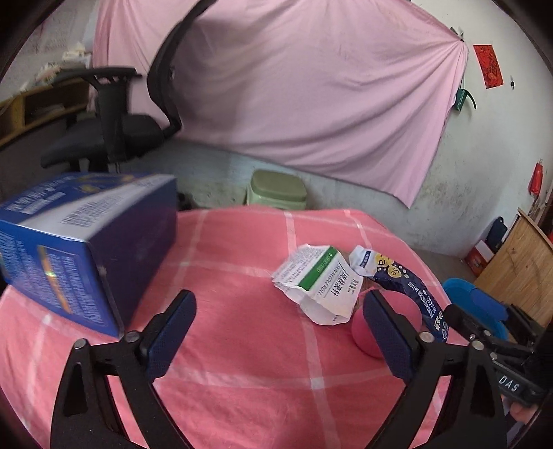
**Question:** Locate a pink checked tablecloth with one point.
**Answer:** column 242, row 345

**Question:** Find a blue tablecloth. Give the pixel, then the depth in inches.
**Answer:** I'd need a view that shows the blue tablecloth, and this one doesn't.

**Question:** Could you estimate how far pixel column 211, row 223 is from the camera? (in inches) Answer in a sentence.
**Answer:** The camera sees pixel column 211, row 223 at a depth of 9.3 inches.

